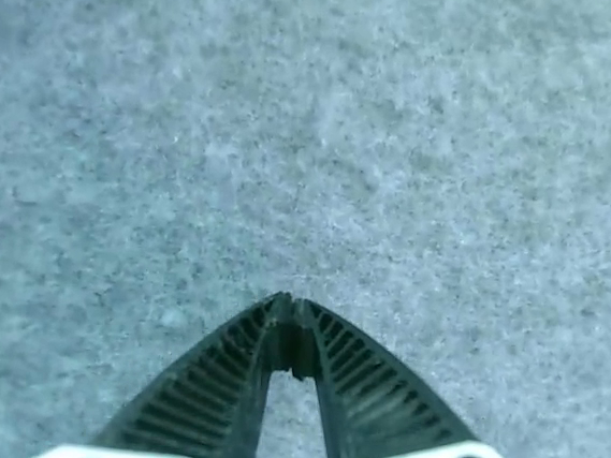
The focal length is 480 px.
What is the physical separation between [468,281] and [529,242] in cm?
2.3

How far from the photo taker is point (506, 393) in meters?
0.14

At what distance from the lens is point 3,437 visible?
0.13m

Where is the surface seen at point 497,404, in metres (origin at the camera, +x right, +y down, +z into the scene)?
(0.056, 0.051, 0.140)

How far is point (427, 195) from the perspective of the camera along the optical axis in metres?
0.15

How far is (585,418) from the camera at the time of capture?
0.459 feet

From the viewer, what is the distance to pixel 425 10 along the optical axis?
0.16 metres

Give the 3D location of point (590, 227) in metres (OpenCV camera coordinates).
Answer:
(0.090, 0.000, 0.149)

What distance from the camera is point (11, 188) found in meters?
0.15

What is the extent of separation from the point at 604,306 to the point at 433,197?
0.06 meters

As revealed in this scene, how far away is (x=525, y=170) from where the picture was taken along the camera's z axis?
152mm

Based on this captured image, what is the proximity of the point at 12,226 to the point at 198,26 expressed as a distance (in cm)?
8.2

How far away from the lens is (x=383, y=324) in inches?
5.62

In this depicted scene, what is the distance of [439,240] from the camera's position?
0.483 ft

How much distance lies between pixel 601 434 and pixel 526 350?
3.2 cm

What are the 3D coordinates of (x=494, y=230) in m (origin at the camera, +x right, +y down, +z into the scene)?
(0.059, 0.000, 0.148)

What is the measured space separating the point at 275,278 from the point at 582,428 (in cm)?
10.1

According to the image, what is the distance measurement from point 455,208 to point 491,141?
26 millimetres
